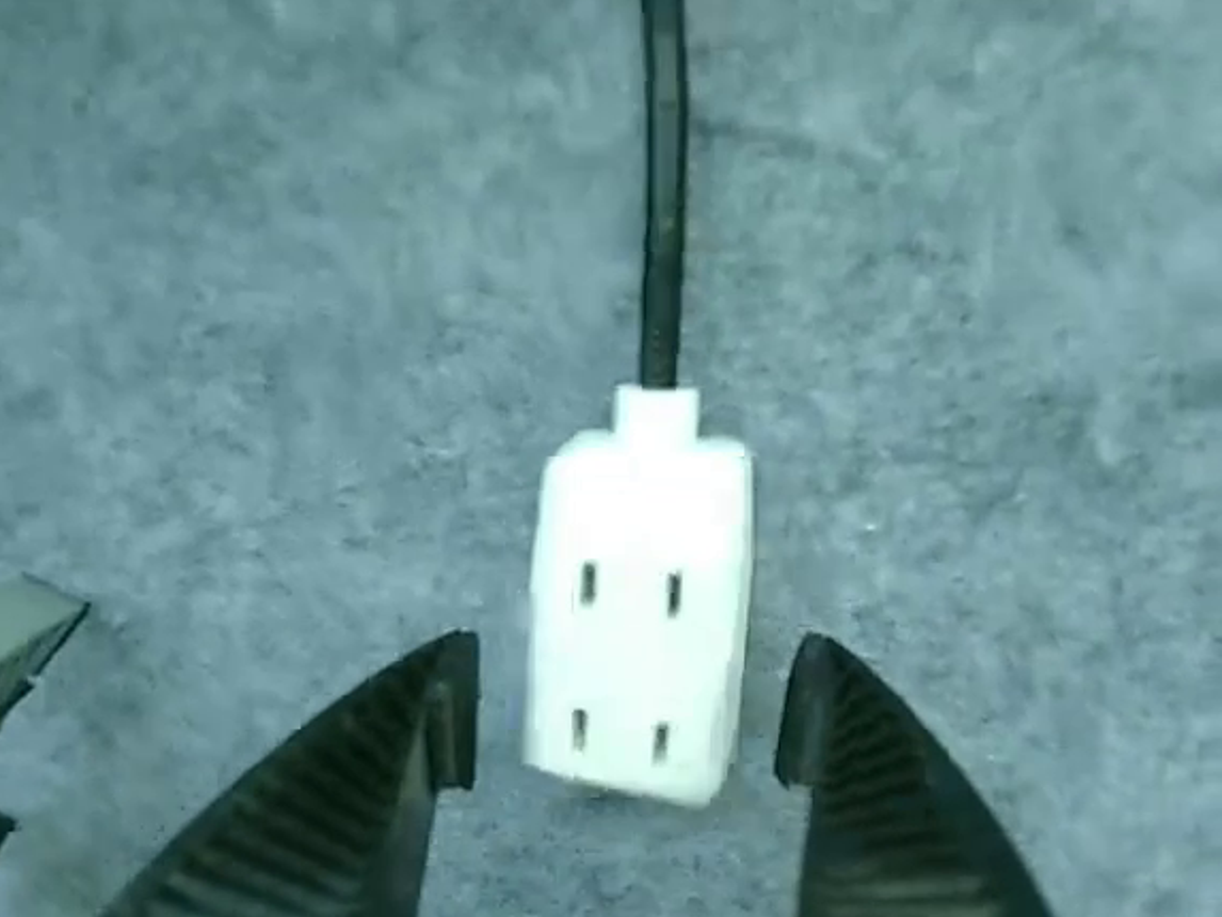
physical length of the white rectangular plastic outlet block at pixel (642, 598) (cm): 5.8
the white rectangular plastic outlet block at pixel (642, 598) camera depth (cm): 13.2
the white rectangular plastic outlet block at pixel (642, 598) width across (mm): 31
